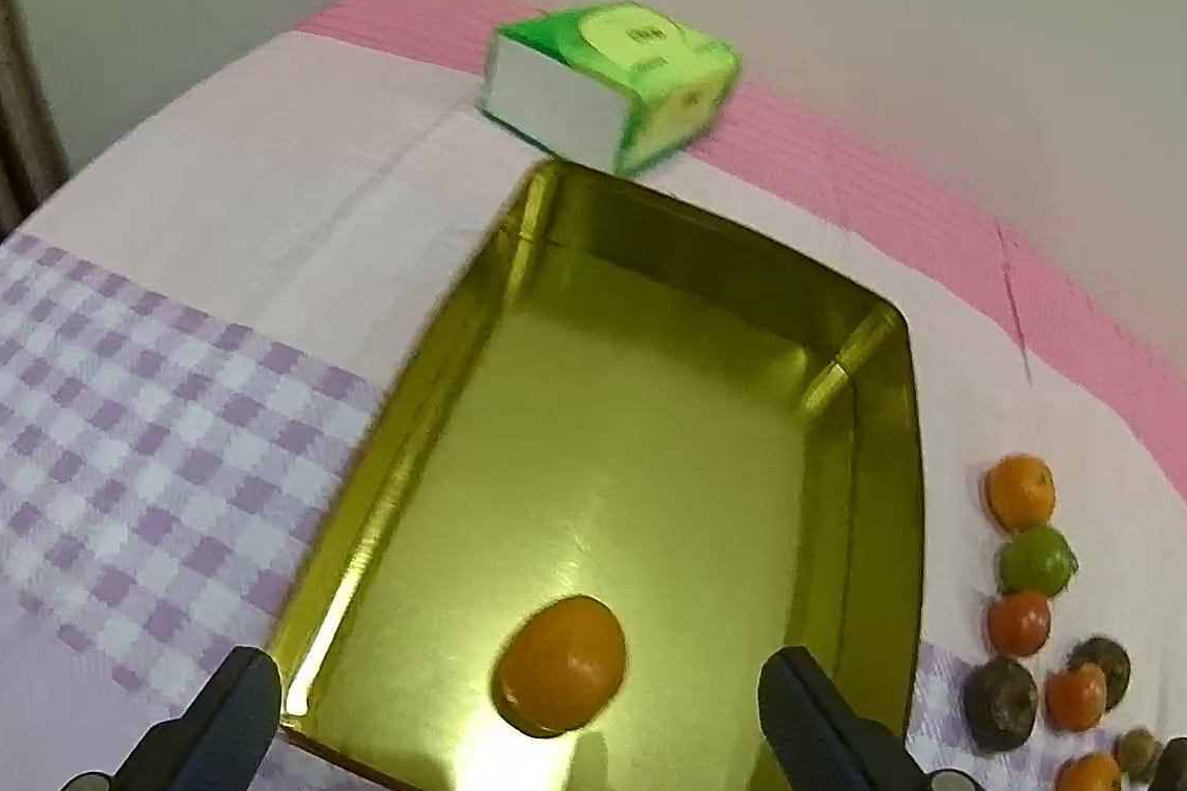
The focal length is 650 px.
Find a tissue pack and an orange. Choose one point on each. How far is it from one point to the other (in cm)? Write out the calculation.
Tissue pack: pixel (615, 83), depth ≈ 27.5 cm
Orange: pixel (562, 679), depth ≈ 17.0 cm
Difference across the image ≈ 25.0 cm
Depth difference = 27.5 - 17.0 = 10.5 cm
Straight-line distance = √(difference across the image² + depth difference²) = √(25.0² + 10.5²) = 27.1 cm
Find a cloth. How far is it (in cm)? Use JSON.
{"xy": [105, 435], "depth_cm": 21.2}
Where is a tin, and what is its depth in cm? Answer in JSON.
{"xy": [882, 498], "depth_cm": 22.3}
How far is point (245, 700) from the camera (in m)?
0.090
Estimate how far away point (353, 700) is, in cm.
18.6
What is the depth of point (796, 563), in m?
0.233
